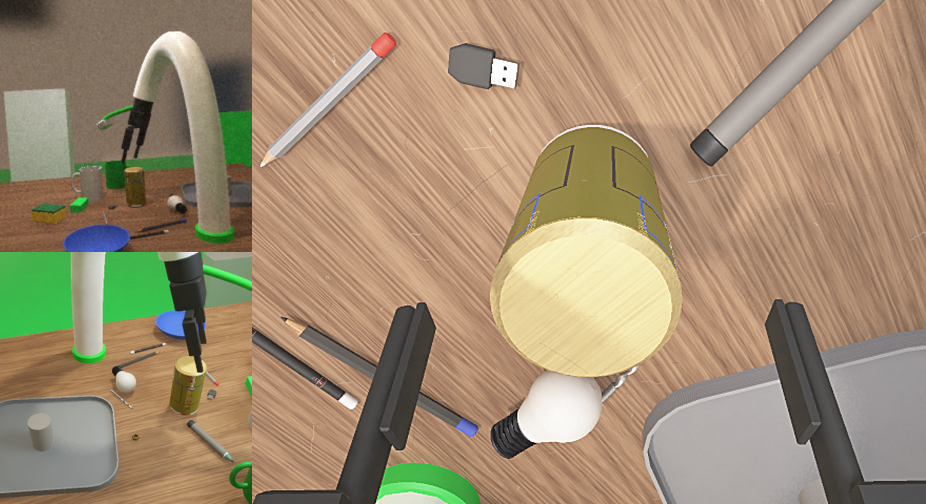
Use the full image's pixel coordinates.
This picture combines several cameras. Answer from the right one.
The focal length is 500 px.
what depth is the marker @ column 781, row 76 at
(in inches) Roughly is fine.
Approx. 9 in
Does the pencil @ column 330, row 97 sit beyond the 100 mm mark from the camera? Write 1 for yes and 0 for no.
1
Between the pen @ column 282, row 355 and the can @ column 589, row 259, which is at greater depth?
The pen
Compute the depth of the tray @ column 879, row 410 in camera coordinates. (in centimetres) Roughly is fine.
Approx. 35 cm
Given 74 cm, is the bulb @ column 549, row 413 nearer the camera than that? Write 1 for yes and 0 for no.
1
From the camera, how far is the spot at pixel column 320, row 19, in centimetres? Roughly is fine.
Approx. 24 cm
